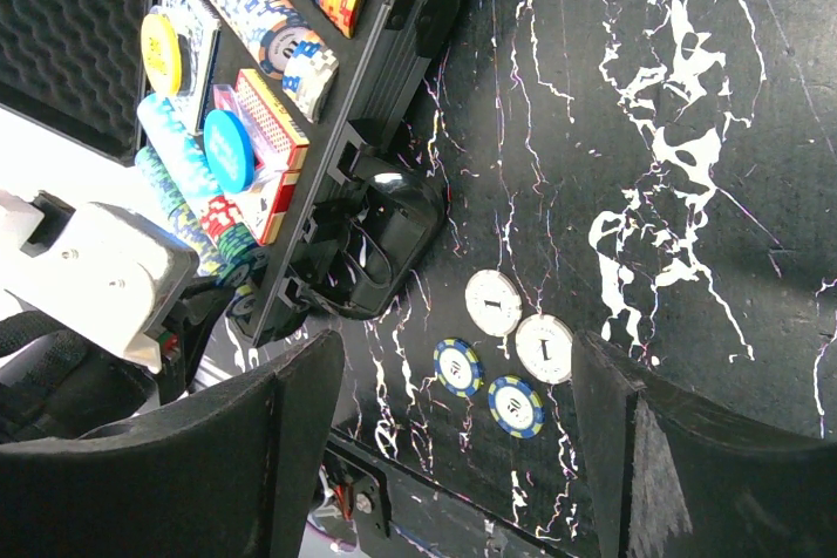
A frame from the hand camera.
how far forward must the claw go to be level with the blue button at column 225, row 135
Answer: 6.9 in.
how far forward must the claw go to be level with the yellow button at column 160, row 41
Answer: 9.8 in.
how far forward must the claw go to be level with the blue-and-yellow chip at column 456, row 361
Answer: 3.6 in.
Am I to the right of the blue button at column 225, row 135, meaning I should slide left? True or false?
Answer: True.
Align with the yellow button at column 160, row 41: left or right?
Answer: Left.
